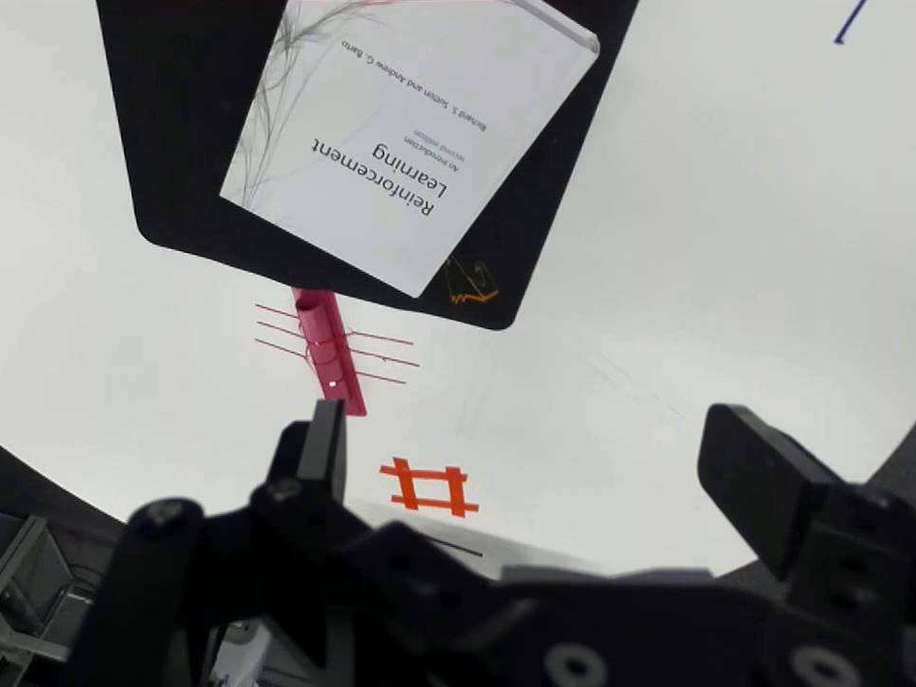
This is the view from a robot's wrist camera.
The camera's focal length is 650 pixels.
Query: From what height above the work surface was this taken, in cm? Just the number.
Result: 46.2
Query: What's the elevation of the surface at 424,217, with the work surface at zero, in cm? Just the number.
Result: 4.2
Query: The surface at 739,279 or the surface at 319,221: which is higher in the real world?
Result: surface at 319,221
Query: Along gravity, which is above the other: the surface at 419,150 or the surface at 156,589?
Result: surface at 156,589
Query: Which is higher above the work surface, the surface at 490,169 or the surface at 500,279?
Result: surface at 490,169
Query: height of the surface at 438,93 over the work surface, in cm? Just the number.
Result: 3.9
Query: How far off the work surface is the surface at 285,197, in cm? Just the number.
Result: 4.4
